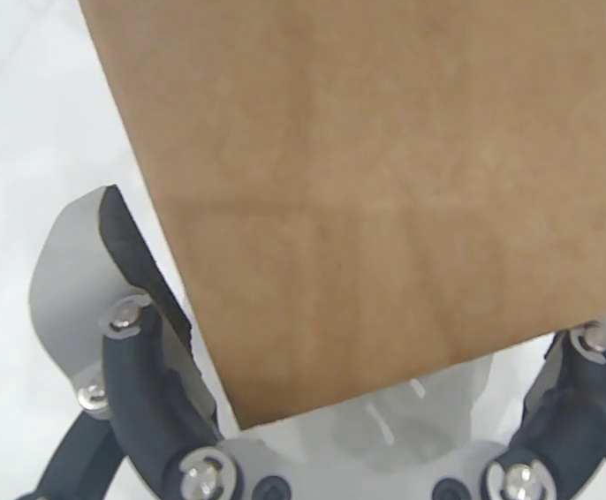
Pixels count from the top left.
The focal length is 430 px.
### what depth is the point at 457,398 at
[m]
That's 0.138 meters.

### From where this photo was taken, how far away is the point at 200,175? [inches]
Depth: 2.5 inches.

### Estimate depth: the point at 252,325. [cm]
The camera is 7.2 centimeters from the point at 252,325.

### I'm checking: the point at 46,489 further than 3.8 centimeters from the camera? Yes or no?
Yes

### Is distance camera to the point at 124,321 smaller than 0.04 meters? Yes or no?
No

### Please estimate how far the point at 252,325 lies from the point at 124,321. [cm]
It comes to 3.2 centimeters.

